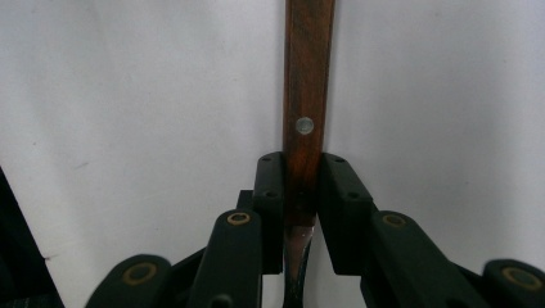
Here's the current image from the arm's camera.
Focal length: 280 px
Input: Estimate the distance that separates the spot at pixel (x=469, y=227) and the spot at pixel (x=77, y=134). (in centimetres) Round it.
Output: Around 16cm, point to point.
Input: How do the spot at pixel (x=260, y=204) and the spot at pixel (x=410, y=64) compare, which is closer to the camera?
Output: I'd say the spot at pixel (x=260, y=204).
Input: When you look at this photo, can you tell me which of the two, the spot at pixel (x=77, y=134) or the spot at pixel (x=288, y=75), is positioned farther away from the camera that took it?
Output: I'd go with the spot at pixel (x=77, y=134).
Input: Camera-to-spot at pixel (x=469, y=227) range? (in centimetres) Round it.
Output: About 11cm from the camera.
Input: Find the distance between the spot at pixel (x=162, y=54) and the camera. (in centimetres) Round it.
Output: About 10cm from the camera.
